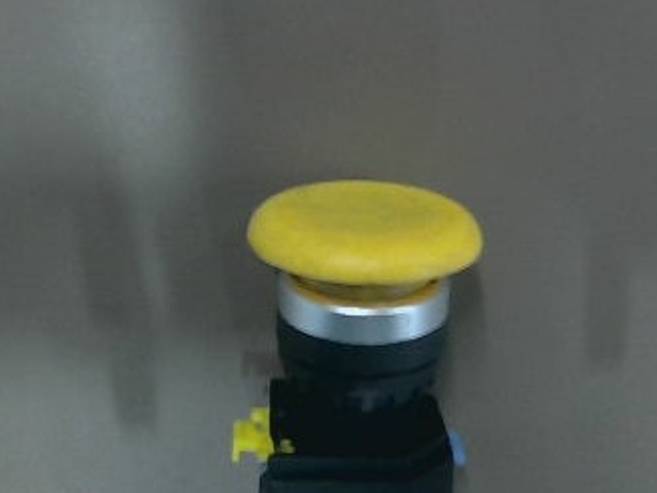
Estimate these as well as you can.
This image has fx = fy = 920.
The vector from the surface at (510, 296) to the surface at (510, 204) has a length of two centimetres.
The surface at (510, 296) appears at a camera distance of eighteen centimetres.
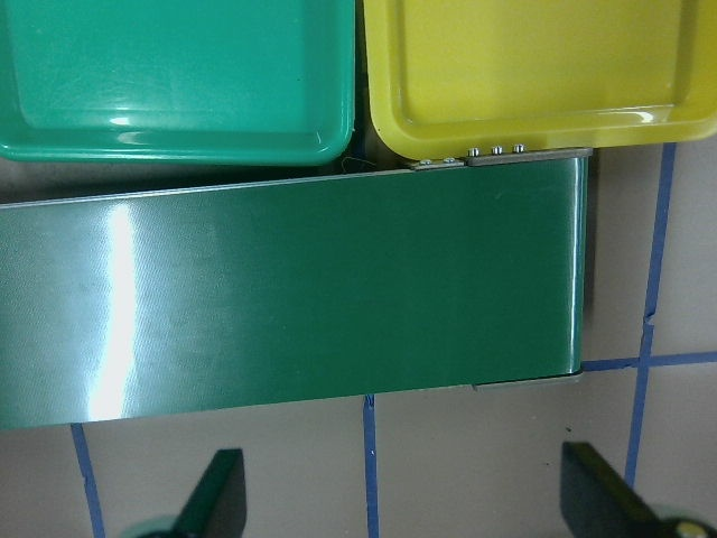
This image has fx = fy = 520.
The vector from the surface at (449, 281) to the surface at (397, 241) has a length of four centimetres.
The surface at (35, 146) appears at a camera distance of thirty-five centimetres.
